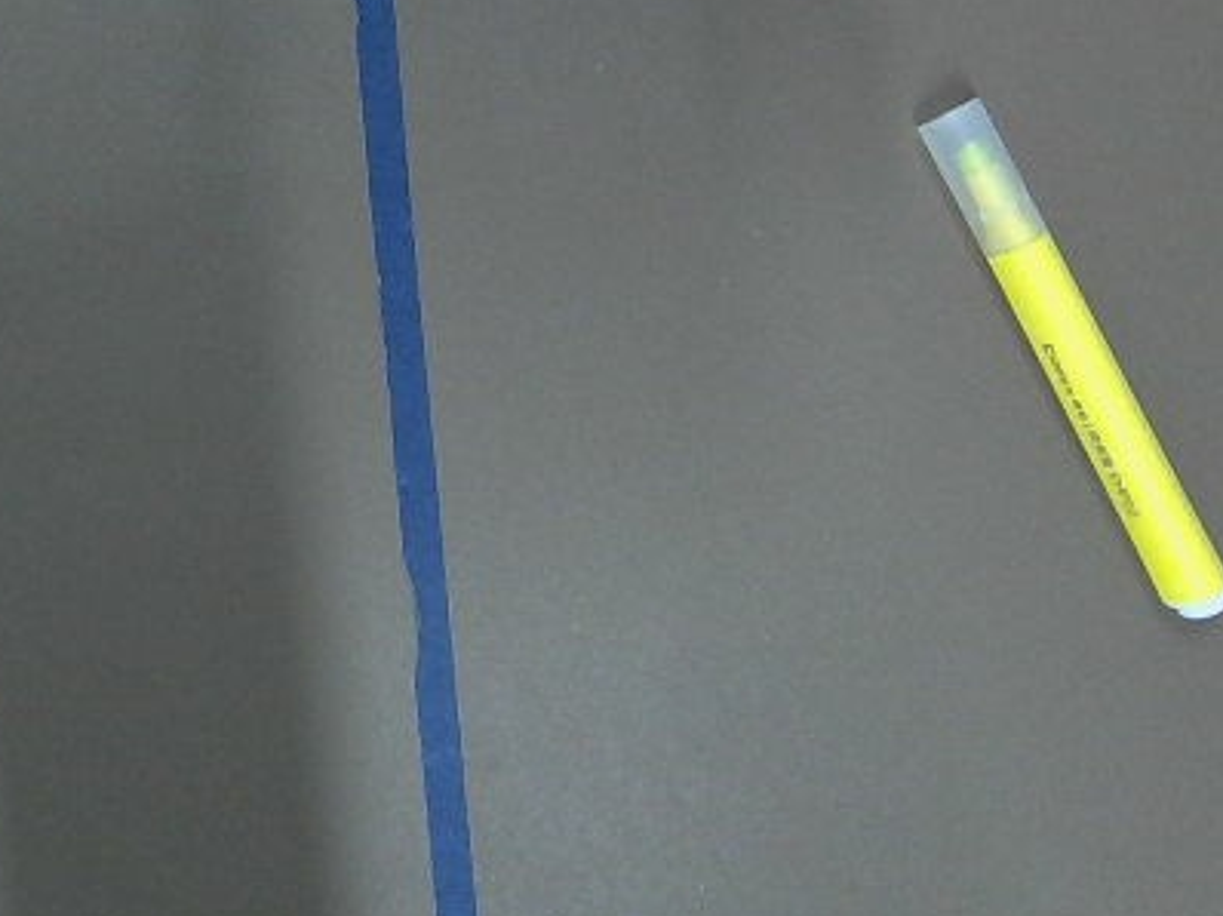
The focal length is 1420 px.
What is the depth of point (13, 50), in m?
0.35
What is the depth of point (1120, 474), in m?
0.34
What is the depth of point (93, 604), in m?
0.36
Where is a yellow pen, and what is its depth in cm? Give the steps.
Pixel: (1083, 373)
Edges: (948, 111), (1210, 616)
Span in the image = sqrt((1210 - 948)**2 + (616 - 111)**2) = 569 px
Physical span ~ 13.5 cm
Depth = focal length * physical span / span in the image = 1420 * 13.5 / 569 = 33.7 cm
